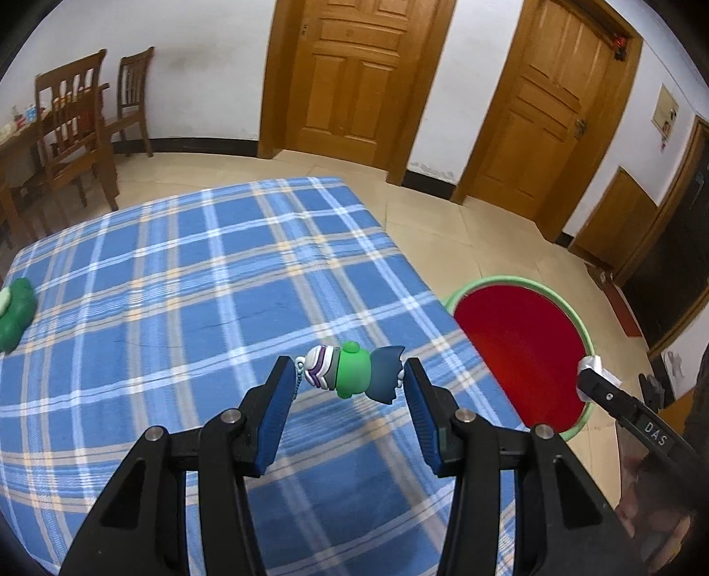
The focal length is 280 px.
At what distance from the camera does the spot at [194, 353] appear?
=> 17 centimeters
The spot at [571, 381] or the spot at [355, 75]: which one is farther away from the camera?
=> The spot at [355, 75]
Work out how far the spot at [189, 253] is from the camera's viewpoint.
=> 24 centimeters
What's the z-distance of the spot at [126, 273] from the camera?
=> 20 centimeters
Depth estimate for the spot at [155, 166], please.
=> 144 centimeters
